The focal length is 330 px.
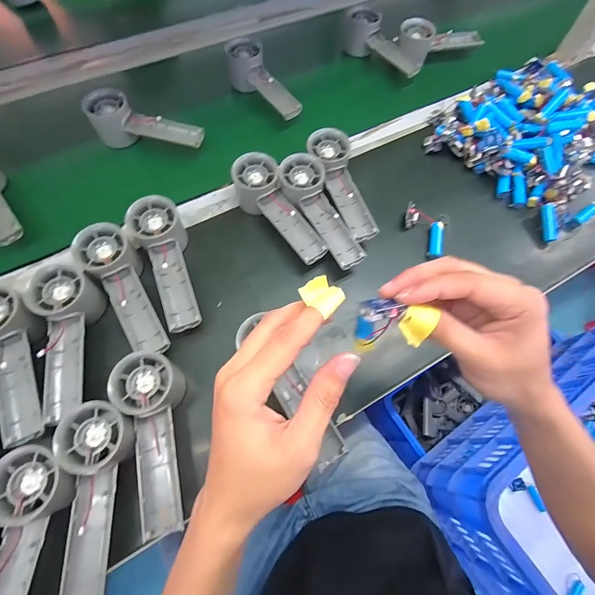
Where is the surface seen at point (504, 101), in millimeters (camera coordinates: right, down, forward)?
(307, -291, 492)

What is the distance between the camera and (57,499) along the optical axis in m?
0.286

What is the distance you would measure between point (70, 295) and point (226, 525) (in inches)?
11.11

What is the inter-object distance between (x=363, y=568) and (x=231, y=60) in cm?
71.2

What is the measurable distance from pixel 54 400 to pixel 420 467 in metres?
0.659

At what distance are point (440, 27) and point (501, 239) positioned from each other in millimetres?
1074

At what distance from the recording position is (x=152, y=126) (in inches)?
18.75

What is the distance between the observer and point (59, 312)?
13.61 inches

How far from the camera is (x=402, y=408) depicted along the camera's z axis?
3.105 feet

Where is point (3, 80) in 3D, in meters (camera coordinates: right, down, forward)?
(-0.455, -0.336, 0.514)

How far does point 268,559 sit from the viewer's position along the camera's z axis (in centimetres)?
44.9

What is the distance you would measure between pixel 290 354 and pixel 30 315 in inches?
12.10

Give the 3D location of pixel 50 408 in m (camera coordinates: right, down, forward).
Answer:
(-0.240, 0.107, 0.322)

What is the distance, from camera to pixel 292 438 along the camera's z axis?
0.186 m

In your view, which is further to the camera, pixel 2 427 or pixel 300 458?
pixel 2 427

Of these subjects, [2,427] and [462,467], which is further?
[462,467]

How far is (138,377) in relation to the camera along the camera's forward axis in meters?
0.321

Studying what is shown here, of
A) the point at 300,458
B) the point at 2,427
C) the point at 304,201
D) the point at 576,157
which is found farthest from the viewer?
the point at 576,157

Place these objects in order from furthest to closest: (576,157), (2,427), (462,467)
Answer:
1. (462,467)
2. (576,157)
3. (2,427)

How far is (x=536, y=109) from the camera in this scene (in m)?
0.490

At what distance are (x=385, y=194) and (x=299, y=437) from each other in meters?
0.409

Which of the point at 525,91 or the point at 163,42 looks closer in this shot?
the point at 525,91

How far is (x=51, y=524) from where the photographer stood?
0.283m
